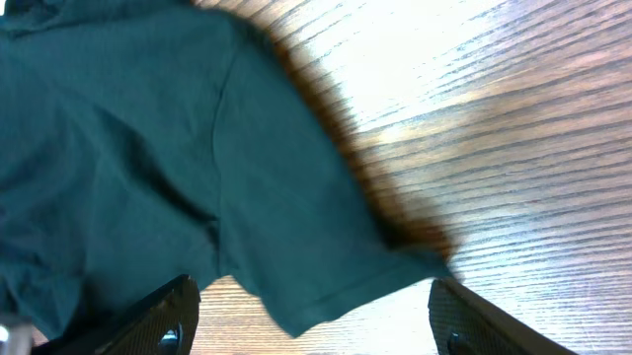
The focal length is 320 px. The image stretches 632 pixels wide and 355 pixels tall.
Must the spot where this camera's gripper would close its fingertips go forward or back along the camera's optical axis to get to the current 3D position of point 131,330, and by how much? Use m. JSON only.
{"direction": "back", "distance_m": 0.033}

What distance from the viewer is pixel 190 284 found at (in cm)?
9.0

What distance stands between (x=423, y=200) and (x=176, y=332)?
0.149 meters

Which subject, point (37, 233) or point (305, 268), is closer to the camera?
point (305, 268)

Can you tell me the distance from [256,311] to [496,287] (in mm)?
185

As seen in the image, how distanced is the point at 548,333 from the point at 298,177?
175mm

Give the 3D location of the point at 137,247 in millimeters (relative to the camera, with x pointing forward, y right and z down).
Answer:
(270, -148, 60)

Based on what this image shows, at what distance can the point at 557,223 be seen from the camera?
0.548ft

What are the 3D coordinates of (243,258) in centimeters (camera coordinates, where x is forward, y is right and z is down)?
(23.6, -5.1, 6.1)

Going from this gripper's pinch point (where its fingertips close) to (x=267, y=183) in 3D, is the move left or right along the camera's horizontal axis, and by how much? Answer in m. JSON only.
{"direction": "left", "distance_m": 0.029}

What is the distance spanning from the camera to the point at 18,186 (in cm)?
29.0

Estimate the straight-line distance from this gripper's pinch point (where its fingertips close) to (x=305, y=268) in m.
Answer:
0.127

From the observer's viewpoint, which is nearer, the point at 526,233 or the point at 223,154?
the point at 526,233

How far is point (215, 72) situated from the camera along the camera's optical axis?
196 millimetres

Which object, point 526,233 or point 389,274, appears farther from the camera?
point 389,274

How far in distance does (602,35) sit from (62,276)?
1.460 feet

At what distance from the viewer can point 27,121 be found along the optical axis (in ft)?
0.842

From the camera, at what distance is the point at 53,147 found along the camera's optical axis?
0.855ft

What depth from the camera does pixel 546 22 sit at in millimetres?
142

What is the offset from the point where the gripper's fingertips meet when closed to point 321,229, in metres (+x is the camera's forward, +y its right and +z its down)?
(0.108, 0.005, -0.001)

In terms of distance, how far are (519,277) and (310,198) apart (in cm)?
13.0

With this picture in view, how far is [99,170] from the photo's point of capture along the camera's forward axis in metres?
0.252

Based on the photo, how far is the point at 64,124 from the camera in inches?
9.81

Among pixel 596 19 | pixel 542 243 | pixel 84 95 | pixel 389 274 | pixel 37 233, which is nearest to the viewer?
pixel 596 19

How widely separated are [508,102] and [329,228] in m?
0.119

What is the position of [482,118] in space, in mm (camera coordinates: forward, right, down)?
(164, 87, -30)

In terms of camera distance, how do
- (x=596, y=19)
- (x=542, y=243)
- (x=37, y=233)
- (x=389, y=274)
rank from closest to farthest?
(x=596, y=19) < (x=542, y=243) < (x=389, y=274) < (x=37, y=233)
